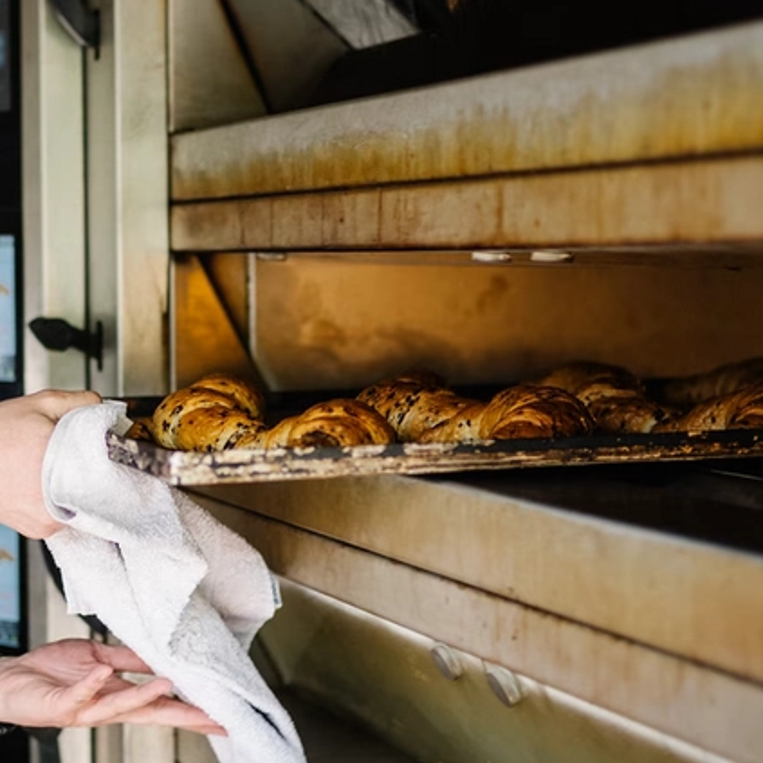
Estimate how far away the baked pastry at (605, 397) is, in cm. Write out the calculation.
Edge pixels: (536, 381), (674, 415)
Physical size ~ 15.9 cm
Size in pixels = sqrt((674 - 536)**2 + (415 - 381)**2) = 142 px
Focal length ~ 1570 px
Depth = focal length * physical size / size in pixels = 1570 * 15.9 / 142 = 175.8 cm
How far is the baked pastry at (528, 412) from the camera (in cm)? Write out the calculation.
Edge pixels: (477, 422), (592, 419)
Physical size ~ 11.5 cm
Size in pixels = sqrt((592 - 477)**2 + (422 - 419)**2) = 115 px
Depth = focal length * physical size / size in pixels = 1570 * 11.5 / 115 = 157.0 cm
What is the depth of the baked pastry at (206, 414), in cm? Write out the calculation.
Edge pixels: (148, 428), (264, 423)
Physical size ~ 12.0 cm
Size in pixels = sqrt((264 - 148)**2 + (428 - 423)**2) = 116 px
Depth = focal length * physical size / size in pixels = 1570 * 12.0 / 116 = 162.4 cm
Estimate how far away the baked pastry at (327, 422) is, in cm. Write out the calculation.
Edge pixels: (260, 439), (395, 436)
Physical size ~ 13.4 cm
Size in pixels = sqrt((395 - 260)**2 + (439 - 436)**2) = 135 px
Depth = focal length * physical size / size in pixels = 1570 * 13.4 / 135 = 155.8 cm
